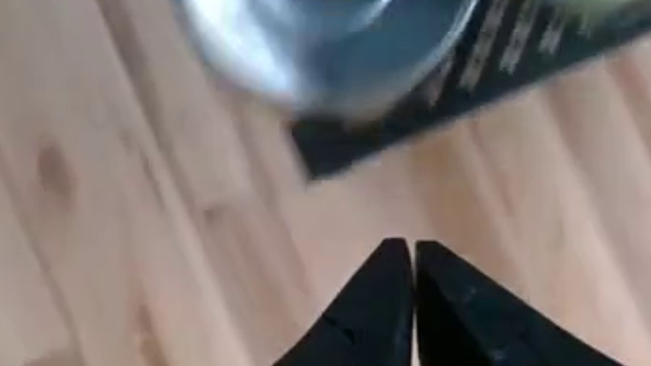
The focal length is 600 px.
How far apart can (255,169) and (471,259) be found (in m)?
0.139

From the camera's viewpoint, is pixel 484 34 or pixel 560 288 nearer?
pixel 484 34

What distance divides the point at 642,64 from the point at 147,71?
297mm

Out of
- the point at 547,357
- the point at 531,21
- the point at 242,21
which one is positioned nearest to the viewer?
the point at 547,357

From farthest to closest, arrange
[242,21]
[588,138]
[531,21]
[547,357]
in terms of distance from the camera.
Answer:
[588,138]
[531,21]
[242,21]
[547,357]

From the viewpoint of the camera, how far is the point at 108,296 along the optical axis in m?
0.374

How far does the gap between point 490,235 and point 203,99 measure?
0.190 m

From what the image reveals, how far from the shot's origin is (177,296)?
370 mm

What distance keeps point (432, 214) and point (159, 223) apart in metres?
0.164

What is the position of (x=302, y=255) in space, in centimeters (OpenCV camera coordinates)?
(-1.3, 4.3, 36.2)

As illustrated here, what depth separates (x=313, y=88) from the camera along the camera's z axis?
0.151 meters

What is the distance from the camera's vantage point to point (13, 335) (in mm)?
379

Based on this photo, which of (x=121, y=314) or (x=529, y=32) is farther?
(x=121, y=314)

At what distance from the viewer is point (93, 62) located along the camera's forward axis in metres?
0.373

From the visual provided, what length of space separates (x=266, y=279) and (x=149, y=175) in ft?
0.311

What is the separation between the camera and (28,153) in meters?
0.377

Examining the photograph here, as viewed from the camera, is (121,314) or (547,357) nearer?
(547,357)

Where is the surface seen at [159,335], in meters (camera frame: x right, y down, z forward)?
(-0.099, 0.091, 0.371)

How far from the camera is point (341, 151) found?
22.5cm

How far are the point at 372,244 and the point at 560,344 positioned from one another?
0.293m

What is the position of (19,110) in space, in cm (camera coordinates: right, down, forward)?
(-18.7, -4.5, 37.7)

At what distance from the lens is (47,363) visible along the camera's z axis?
0.378 m

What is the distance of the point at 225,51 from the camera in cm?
15.2
